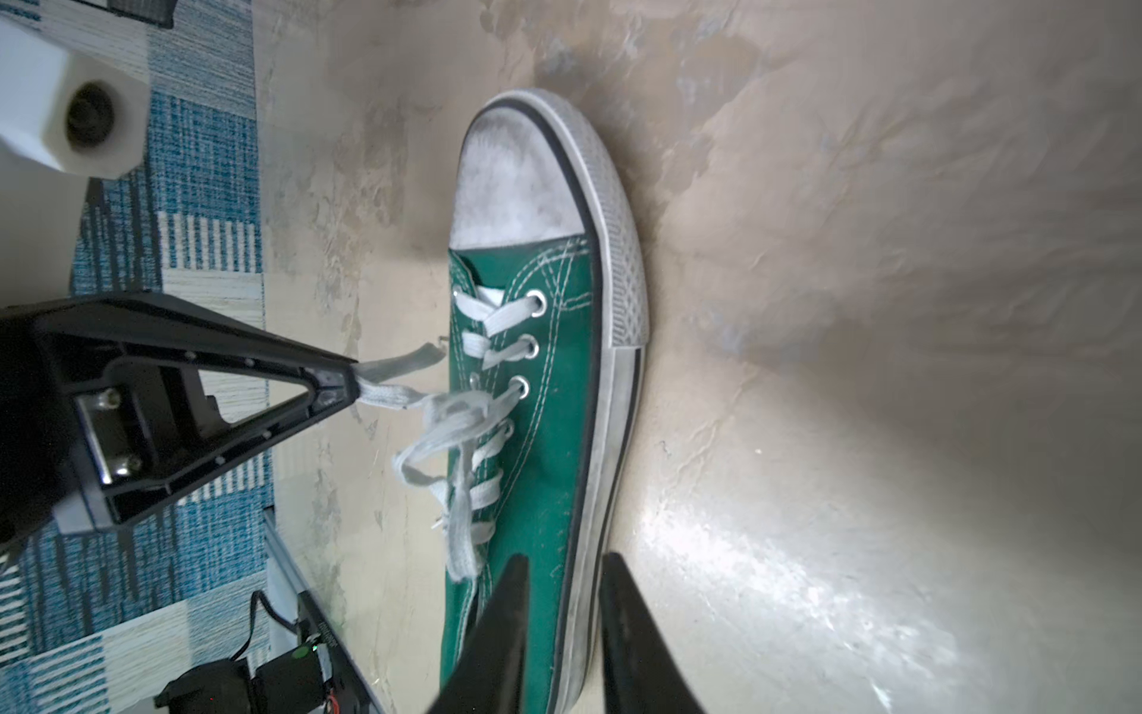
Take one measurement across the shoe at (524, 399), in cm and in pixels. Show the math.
True size ≈ 10.8 cm
Opposite edges: (357, 368), (632, 419)
Size in the image = √((632 − 357)² + (419 − 368)²) = 280 px
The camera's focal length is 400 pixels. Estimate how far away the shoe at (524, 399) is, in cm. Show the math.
Distance = focal length × true size ÷ size in the image = 400 × 10.8 ÷ 280 = 15.4 cm
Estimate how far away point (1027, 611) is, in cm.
9.4
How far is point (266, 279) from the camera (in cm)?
55.3
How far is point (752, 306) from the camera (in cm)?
13.0
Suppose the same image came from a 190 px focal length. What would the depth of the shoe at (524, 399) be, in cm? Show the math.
Distance = focal length × true size ÷ size in the image = 190 × 10.8 ÷ 280 = 7.3 cm
